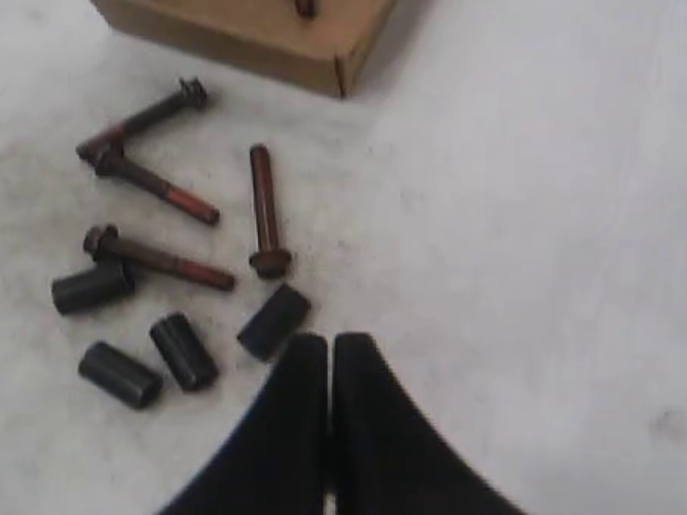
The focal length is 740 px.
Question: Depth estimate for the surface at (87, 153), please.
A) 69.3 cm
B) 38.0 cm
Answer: B

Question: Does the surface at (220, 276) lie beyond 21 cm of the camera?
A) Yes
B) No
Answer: A

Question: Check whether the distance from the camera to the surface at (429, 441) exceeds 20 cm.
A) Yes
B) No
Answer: B

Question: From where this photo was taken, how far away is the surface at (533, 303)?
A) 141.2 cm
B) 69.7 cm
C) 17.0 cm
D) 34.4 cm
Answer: D

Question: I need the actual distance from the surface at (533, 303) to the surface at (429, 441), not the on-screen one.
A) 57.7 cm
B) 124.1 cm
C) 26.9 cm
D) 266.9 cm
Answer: C

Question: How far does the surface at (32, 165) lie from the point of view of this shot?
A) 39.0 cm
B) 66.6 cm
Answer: A

